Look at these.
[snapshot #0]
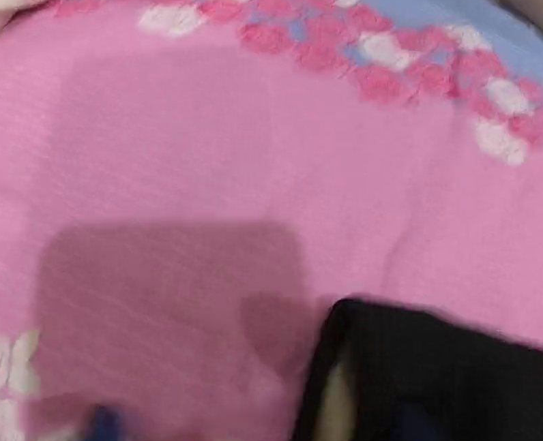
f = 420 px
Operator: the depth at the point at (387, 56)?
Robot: 9.2 inches
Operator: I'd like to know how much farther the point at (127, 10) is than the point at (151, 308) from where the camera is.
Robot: 3.8 inches
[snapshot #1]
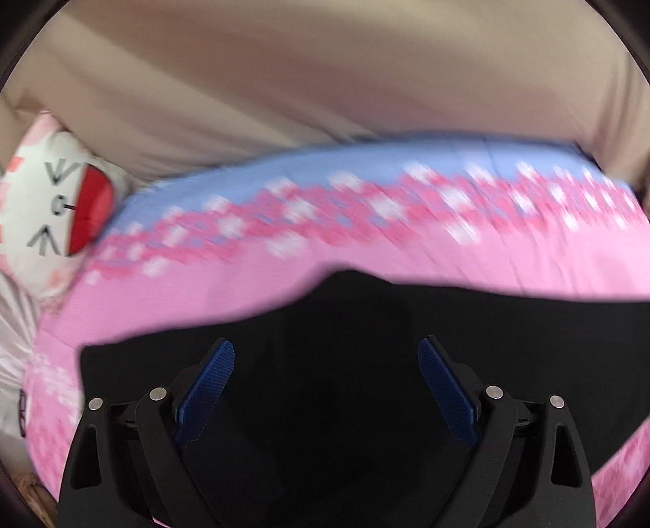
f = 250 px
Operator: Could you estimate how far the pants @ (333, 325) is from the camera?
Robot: 7.5 inches
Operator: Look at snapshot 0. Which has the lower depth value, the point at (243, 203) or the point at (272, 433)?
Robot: the point at (272, 433)
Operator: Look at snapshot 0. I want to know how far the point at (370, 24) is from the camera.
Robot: 10.0 inches
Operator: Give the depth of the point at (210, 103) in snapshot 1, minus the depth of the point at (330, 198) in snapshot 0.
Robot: 3.8 inches
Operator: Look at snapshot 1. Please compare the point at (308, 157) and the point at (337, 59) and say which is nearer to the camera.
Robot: the point at (337, 59)
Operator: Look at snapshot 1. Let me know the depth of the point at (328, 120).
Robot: 12.0 inches
